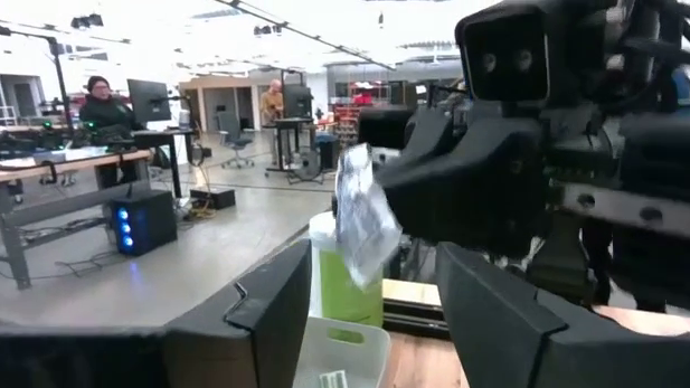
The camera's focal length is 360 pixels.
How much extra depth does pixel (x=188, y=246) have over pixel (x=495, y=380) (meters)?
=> 3.30
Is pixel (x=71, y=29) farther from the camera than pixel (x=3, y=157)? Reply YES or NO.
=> YES
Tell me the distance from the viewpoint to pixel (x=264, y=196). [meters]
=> 5.05
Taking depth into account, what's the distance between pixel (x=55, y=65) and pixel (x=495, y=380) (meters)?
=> 6.10
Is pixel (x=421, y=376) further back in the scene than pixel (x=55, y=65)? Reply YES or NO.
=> NO
